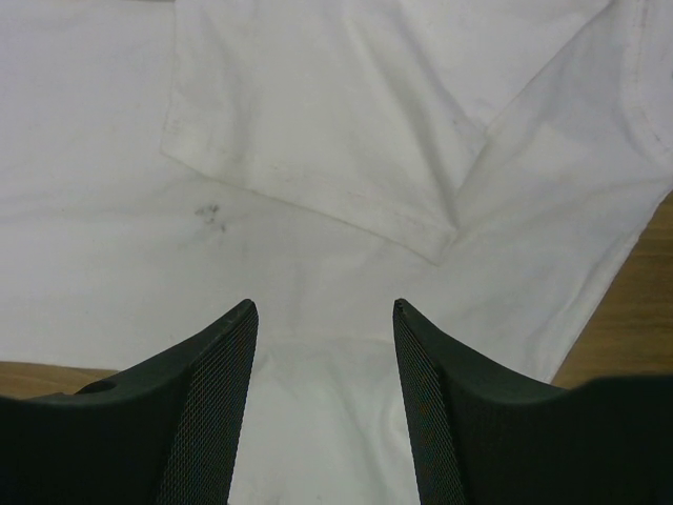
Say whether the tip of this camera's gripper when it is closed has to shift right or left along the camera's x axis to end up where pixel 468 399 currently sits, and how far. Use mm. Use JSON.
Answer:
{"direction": "right", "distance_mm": 26}

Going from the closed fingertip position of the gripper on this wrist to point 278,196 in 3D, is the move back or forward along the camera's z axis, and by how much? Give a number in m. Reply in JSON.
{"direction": "forward", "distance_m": 0.097}

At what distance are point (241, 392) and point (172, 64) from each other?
0.636ft

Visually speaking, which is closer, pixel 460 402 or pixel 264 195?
pixel 460 402

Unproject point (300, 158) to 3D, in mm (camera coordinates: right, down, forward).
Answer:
(-23, -56, 240)

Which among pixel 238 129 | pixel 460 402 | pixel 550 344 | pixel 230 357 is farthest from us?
pixel 550 344

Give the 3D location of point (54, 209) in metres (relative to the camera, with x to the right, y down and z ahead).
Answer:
(-0.179, -0.028, 0.256)

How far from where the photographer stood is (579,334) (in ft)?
0.831

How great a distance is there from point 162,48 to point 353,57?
10.8cm

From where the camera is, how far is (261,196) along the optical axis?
0.814 ft

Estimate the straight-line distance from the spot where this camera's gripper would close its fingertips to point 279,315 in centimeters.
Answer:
11.8

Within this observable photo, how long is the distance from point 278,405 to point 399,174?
0.550 ft

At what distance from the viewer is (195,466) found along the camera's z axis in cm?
8.7

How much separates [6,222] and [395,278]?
249 millimetres

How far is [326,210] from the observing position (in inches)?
9.74

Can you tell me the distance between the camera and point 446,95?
23.3 cm

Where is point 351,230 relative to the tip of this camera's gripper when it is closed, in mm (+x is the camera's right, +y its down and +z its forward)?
(13, -34, 100)

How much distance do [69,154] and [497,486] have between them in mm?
279

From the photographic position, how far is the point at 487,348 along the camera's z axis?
0.258m

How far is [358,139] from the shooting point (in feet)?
0.781

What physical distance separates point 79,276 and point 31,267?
33 millimetres

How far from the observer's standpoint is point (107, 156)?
0.244 meters

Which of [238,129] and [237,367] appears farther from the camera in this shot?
[238,129]

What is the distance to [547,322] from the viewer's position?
0.253 meters

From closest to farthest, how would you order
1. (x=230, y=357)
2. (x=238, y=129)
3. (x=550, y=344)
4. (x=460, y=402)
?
1. (x=460, y=402)
2. (x=230, y=357)
3. (x=238, y=129)
4. (x=550, y=344)

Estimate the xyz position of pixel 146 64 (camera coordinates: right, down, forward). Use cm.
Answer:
(-10.9, -10.8, 23.2)
